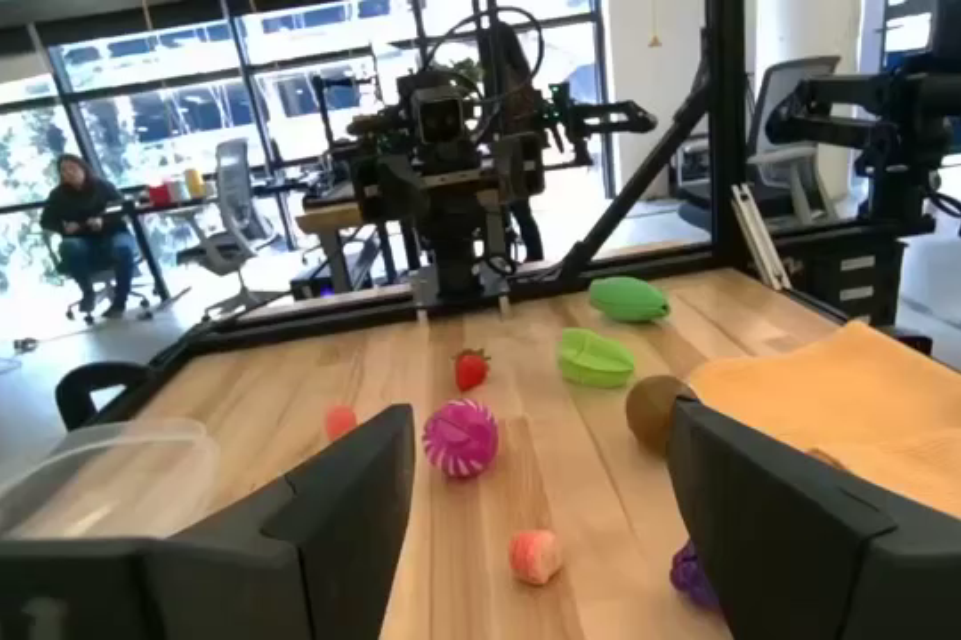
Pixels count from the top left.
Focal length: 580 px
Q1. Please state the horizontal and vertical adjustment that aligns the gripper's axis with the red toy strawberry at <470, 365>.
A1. Left: 23 mm; down: 167 mm.

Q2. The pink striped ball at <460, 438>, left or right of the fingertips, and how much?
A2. Left: 27 mm.

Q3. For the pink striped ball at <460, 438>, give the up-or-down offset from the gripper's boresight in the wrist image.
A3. Down: 155 mm.

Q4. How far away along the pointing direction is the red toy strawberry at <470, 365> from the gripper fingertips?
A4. About 408 mm.

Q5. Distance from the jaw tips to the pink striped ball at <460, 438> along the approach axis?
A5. About 254 mm.

